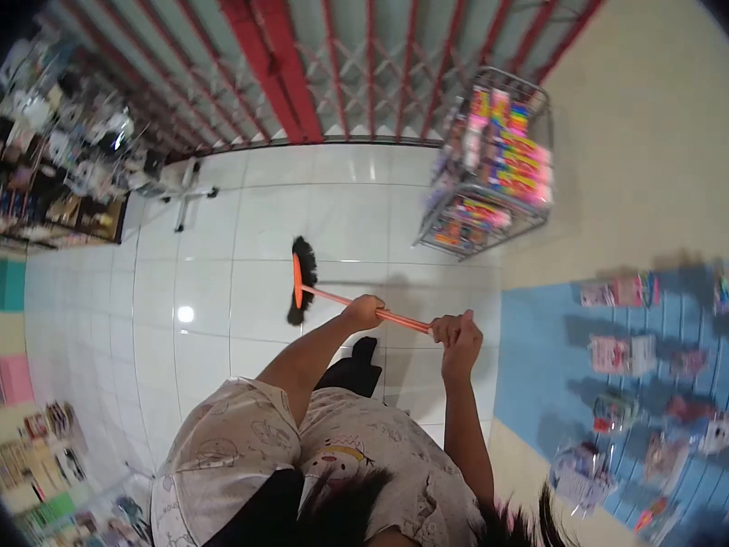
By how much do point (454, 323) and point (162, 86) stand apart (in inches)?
53.68

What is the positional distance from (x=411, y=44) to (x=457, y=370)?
98.5cm

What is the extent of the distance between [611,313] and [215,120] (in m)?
1.777

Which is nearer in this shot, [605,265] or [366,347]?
[605,265]

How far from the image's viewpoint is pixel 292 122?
1.194m

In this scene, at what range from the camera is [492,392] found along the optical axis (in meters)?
1.240

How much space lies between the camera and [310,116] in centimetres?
116.1

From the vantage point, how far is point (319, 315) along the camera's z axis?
1261 mm

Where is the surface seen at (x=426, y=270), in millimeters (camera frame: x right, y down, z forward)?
(288, -14, 1280)

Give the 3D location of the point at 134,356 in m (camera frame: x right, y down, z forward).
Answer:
(-1.484, 0.511, 1.289)

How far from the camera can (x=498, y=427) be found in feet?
3.642

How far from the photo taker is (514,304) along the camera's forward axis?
3.635ft

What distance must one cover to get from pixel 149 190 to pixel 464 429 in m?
1.359

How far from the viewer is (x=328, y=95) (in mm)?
1040

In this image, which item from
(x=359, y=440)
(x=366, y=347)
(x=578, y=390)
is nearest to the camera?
(x=359, y=440)

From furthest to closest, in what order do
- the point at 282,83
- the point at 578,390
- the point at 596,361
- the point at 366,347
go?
the point at 366,347 → the point at 282,83 → the point at 578,390 → the point at 596,361

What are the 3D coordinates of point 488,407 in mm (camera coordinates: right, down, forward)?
(643, 695, 1236)

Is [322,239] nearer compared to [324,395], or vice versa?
[324,395]

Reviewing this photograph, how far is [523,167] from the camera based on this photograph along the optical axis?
22.03 inches

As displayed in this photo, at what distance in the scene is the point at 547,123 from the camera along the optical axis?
0.635 m

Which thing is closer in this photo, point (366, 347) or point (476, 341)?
point (476, 341)

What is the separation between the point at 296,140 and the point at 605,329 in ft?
5.087

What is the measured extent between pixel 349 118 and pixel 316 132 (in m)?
0.182
